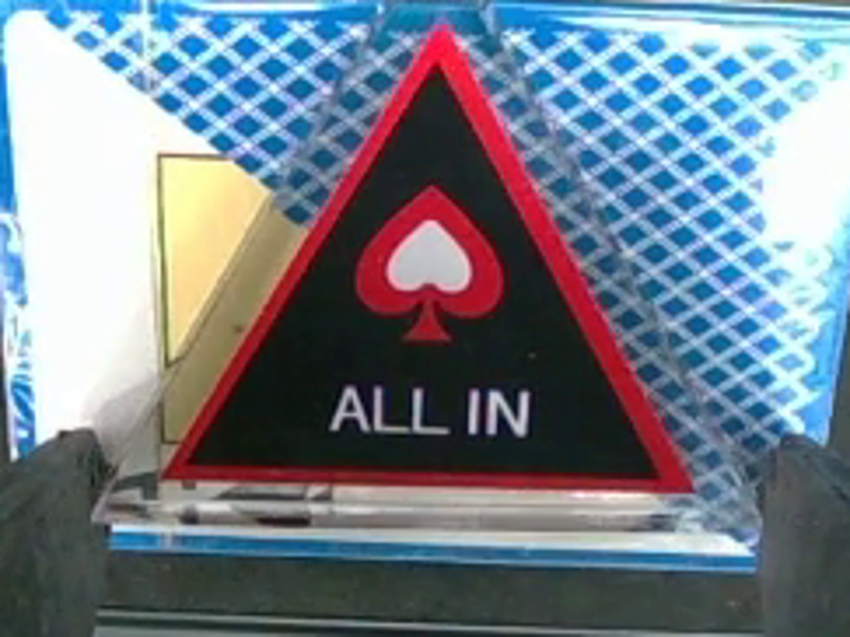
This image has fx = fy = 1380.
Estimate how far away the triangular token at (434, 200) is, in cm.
14.5
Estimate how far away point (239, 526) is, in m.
0.153
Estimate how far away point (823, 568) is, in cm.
12.2
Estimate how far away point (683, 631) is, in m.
0.172
